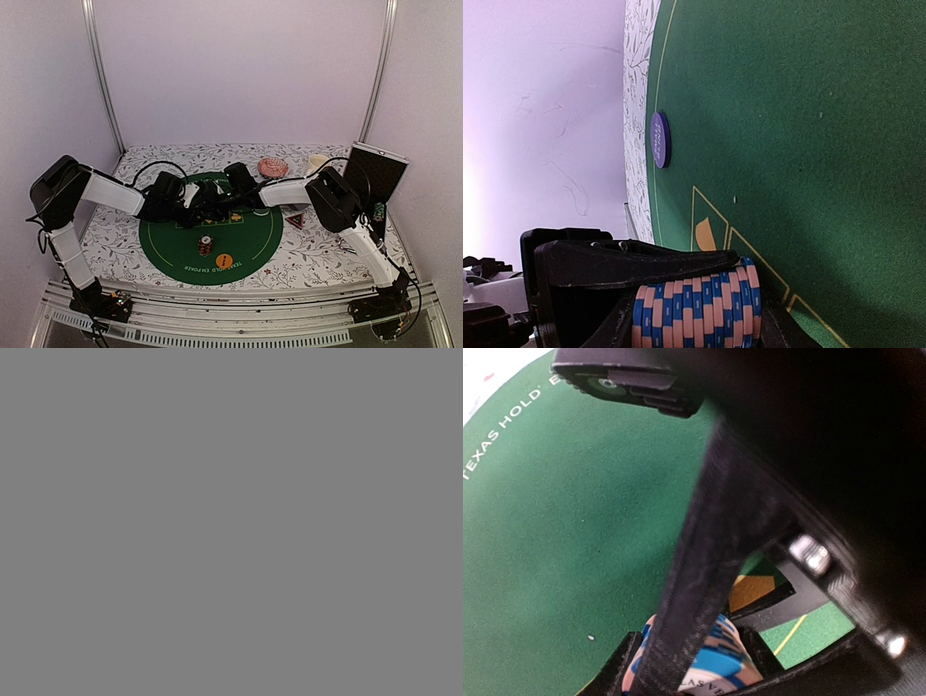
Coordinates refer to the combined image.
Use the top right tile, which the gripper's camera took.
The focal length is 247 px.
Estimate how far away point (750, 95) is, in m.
0.086
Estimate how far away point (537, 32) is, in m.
0.343
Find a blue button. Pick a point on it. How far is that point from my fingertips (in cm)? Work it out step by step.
Where the fingertips would meet: pixel (699, 298), depth: about 9.3 cm
Blue button: pixel (660, 139), depth: about 19.3 cm
Ahead = object depth - fingertip depth = 19.3 - 9.3 = 10.0 cm
Right of the fingertips: about -2.9 cm
Down from the fingertips: about -7.8 cm
Distance = sqrt(ahead^2 + right^2 + down^2) = sqrt(10.0^2 + (-2.9)^2 + (-7.8)^2) = 13.0 cm
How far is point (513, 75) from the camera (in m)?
0.361
